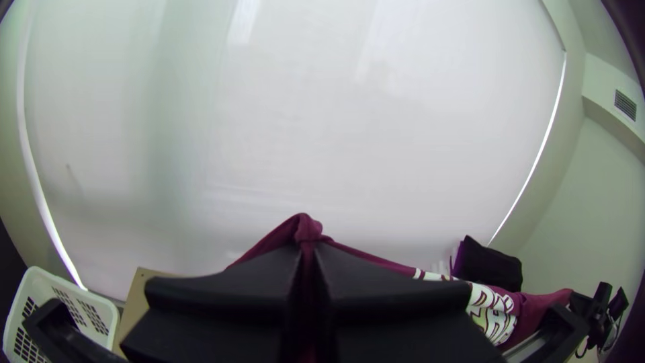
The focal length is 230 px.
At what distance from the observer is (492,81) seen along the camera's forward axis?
444mm

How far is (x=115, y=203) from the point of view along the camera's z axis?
43.3 centimetres

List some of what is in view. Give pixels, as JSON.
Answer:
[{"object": "wall vent", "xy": [625, 105]}]

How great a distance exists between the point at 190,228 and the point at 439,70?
70.1cm

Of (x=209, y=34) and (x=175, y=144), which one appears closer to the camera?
(x=209, y=34)

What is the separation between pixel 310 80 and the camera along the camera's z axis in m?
0.398

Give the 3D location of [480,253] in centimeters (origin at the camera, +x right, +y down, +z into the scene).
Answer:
(56.5, 22.1, 57.5)

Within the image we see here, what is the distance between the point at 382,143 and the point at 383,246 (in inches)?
13.54

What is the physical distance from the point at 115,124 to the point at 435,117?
721 millimetres

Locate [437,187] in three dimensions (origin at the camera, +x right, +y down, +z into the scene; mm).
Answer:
(383, 6, 604)

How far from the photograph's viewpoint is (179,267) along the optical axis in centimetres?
57.1

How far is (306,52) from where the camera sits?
36.9 cm

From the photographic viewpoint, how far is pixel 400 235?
0.670m

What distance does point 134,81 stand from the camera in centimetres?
31.8

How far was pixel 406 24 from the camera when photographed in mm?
355

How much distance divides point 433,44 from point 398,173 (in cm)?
32.9

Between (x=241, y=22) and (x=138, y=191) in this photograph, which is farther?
(x=138, y=191)

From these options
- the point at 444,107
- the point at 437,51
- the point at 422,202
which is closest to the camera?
the point at 437,51
